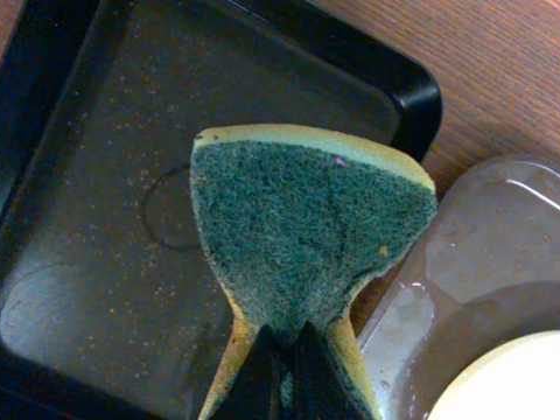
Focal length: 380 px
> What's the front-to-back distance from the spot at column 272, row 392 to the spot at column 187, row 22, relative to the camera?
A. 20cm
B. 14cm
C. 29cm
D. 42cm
B
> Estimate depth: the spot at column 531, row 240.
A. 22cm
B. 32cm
A
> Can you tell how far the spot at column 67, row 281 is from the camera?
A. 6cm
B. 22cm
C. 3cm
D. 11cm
B
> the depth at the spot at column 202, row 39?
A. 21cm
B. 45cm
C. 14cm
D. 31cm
A
